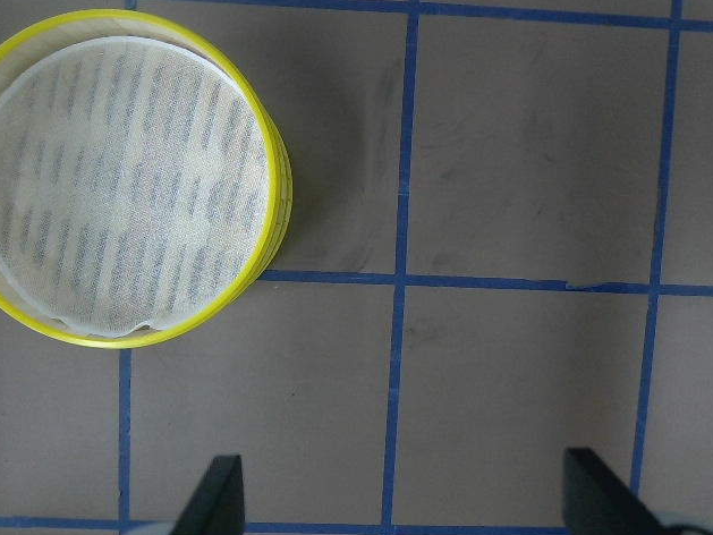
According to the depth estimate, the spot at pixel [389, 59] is 45.6 cm from the camera.
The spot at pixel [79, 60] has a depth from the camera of 35.9 cm.
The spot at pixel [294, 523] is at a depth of 49.3 cm.
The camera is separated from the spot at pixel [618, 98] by 46.5 cm.
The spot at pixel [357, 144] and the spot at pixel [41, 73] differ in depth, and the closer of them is the spot at pixel [41, 73].
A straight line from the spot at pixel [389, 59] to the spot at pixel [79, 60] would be 24.2 cm long.
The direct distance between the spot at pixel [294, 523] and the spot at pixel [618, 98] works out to 49.0 cm.
